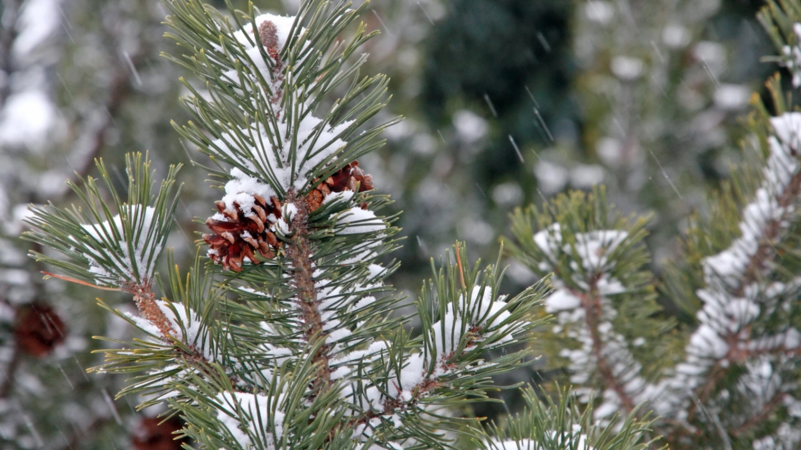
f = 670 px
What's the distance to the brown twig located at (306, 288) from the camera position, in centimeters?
About 36.1 cm.
